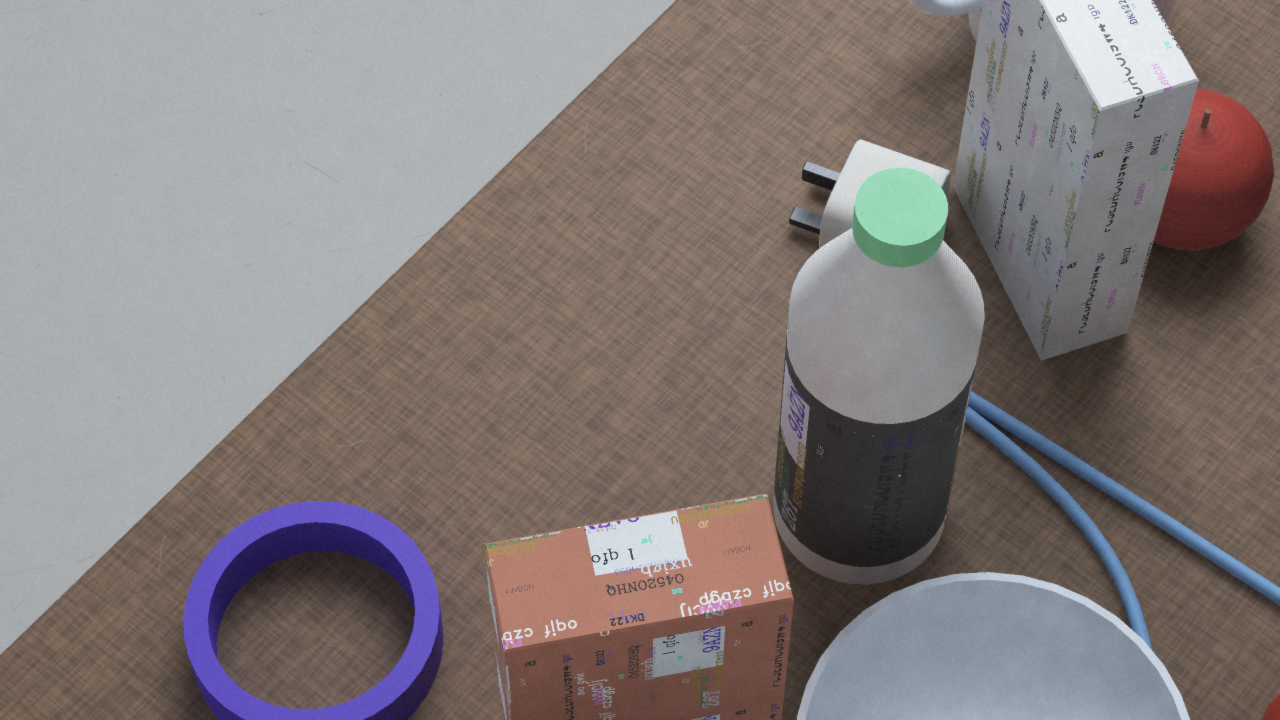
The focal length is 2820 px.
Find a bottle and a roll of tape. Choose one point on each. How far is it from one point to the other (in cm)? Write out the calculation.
Bottle: at (876, 386), depth ≈ 94.0 cm
Roll of tape: at (296, 538), depth ≈ 106.2 cm
Difference across the image ≈ 21.6 cm
Depth difference = 106.2 − 94.0 = 12.2 cm
Straight-line distance = √(difference across the image² + depth difference²) = √(21.6² + 12.2²) = 24.8 cm
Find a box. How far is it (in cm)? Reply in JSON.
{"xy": [1071, 157], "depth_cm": 101.1}
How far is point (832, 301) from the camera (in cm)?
93.4
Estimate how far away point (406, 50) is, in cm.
236.2
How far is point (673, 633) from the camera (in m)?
0.886
